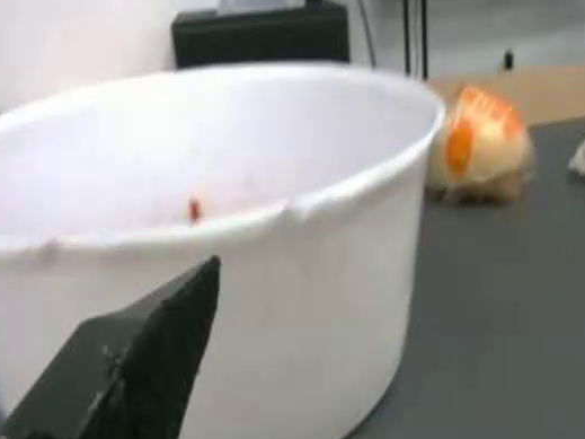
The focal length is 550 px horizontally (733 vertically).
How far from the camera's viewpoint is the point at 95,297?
16.8 centimetres

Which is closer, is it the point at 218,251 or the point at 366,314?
the point at 218,251

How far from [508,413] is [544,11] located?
347.3 cm

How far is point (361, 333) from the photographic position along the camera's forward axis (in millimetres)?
210

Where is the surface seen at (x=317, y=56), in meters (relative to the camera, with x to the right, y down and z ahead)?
(0.031, -0.140, 0.658)

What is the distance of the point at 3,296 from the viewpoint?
177mm

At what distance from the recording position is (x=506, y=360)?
25.7cm

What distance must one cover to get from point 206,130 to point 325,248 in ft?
0.62

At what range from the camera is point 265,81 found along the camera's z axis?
35.2 cm

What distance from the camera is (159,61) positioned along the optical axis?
76.9 centimetres

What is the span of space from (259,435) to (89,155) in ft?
0.60

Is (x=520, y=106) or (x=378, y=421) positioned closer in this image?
(x=378, y=421)

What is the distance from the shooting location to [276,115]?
0.35 m

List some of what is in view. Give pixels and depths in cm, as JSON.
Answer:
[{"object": "bowl", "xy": [295, 225], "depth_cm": 17.2}]

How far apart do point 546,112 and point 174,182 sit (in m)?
0.46

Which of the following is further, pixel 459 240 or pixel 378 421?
pixel 459 240

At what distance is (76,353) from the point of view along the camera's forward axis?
0.322 feet

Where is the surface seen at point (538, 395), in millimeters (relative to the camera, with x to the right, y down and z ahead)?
(112, 60, 233)
